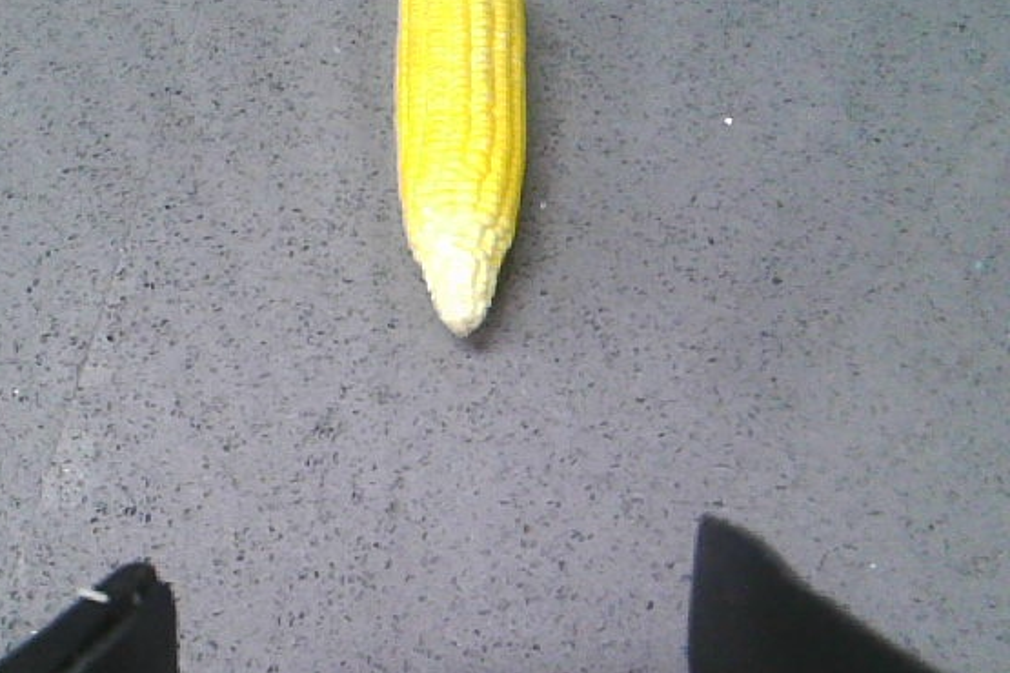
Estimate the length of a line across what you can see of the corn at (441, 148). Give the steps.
Physical span ~ 4.4 cm
Opposite edges: (397, 148), (525, 148)
Span in the image = 525 - 397 = 128 px
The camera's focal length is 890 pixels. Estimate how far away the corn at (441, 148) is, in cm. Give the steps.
Depth = focal length * physical span / span in the image = 890 * 4.4 / 128 = 30.6 cm
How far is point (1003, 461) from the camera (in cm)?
28.4
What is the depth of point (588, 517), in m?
0.275
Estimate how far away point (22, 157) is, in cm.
35.5
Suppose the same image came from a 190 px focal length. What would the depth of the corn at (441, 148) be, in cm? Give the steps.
Depth = focal length * physical span / span in the image = 190 * 4.4 / 128 = 6.5 cm
